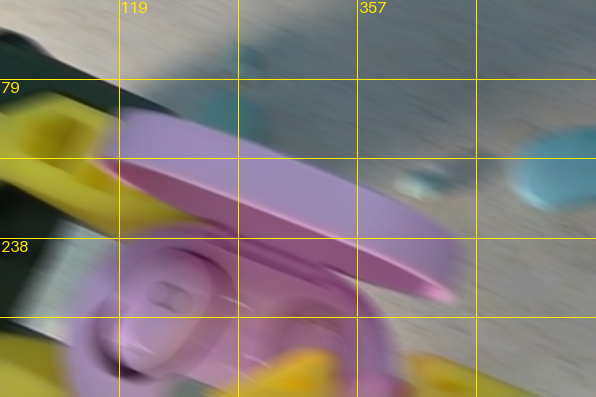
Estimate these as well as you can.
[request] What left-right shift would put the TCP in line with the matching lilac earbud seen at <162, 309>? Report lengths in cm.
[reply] left: 3.5 centimetres
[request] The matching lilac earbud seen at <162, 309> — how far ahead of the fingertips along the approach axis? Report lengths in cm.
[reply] approx. 1.1 centimetres
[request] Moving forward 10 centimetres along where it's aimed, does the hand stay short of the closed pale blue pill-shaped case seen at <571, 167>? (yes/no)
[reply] yes
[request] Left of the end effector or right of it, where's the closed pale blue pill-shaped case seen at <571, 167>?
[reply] right
